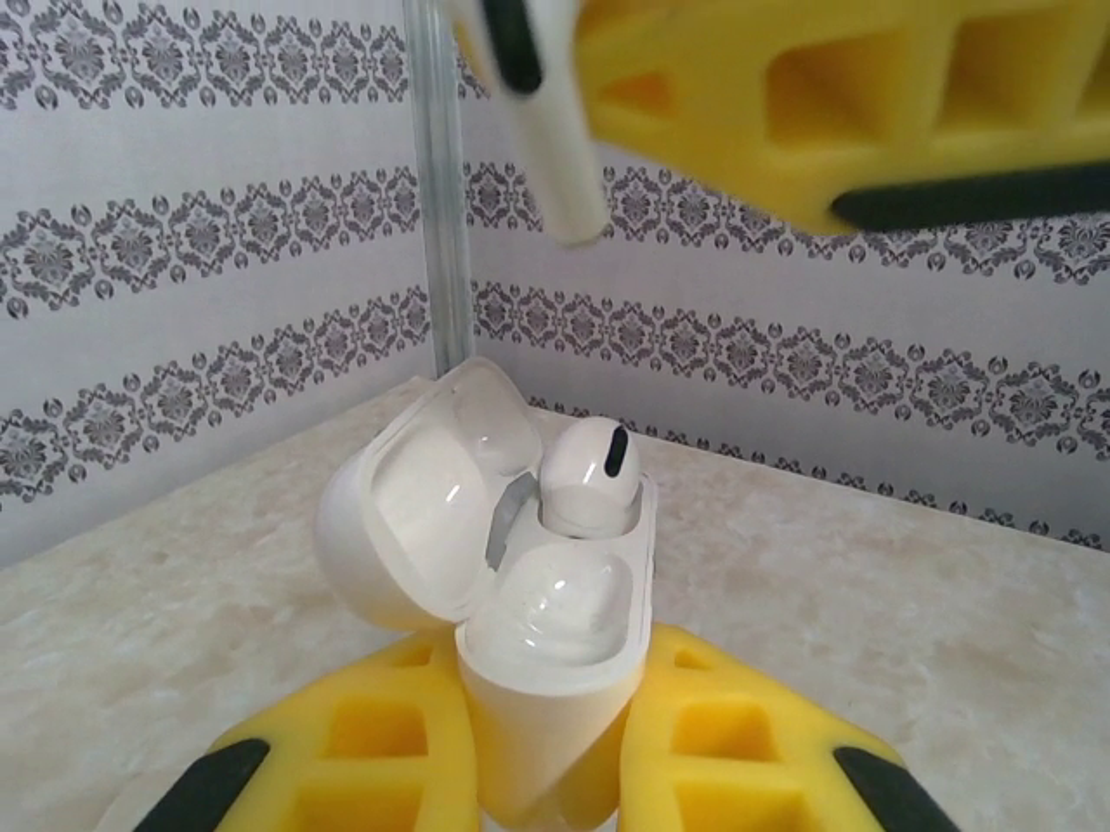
If the image were flipped top-to-bottom, would the seated earbud at (592,467) lie to the left or right of the lid at (406,512)? Answer: right
If the lid at (406,512) and the seated earbud at (592,467) were accidentally swapped, on which side of the lid at (406,512) would the seated earbud at (592,467) then be, right or left? Answer: left
